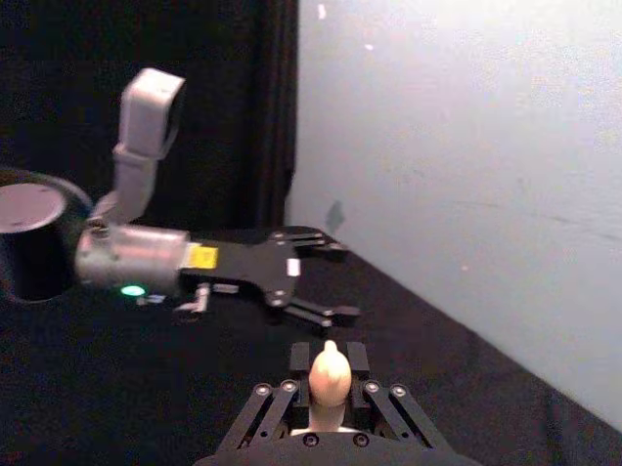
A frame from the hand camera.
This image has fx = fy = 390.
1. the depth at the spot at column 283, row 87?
89.6cm
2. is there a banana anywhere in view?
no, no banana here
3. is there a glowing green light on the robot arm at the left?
yes, there's a small green light glowing on it.
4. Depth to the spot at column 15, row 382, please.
36.0cm
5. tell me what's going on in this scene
a gripper at the bottom is holding a pale, rounded object with a pointed tip. another robot arm with an open black gripper reaches in from the left over a black surface. there's a dark curtain behind it and a plain light grey wall on the right.
